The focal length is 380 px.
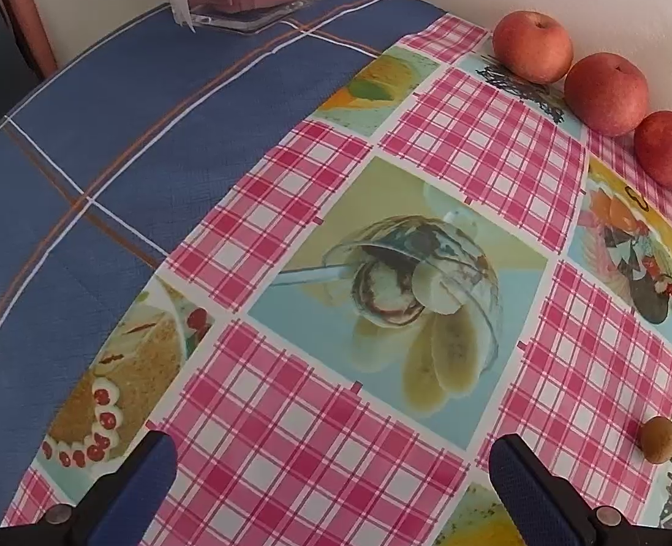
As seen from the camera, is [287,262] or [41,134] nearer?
[287,262]

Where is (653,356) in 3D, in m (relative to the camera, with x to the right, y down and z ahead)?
(0.191, 0.042, 0.162)

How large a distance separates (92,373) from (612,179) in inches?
13.78

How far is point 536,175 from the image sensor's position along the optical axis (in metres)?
0.208

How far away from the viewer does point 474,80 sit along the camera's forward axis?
0.250 metres

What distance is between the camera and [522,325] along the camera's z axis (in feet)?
0.546

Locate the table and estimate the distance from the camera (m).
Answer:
(299, 444), 0.138 m

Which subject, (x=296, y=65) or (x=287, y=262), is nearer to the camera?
(x=287, y=262)

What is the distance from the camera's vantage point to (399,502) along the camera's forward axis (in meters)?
0.130

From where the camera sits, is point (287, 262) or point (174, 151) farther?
point (174, 151)

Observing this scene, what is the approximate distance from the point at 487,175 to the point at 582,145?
0.116 metres

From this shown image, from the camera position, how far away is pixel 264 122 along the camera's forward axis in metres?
0.216

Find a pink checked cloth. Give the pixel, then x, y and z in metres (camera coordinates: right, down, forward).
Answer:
(471, 137), at (0.085, -0.088, 0.218)

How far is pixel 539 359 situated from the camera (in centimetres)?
16.0

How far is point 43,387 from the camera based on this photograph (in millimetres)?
138

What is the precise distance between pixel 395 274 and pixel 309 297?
0.041 metres

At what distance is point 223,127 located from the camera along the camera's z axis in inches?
8.40

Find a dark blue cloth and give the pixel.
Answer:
(90, 137)

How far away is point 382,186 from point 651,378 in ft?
0.636

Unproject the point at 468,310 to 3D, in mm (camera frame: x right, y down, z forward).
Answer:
(62, 16, 169)
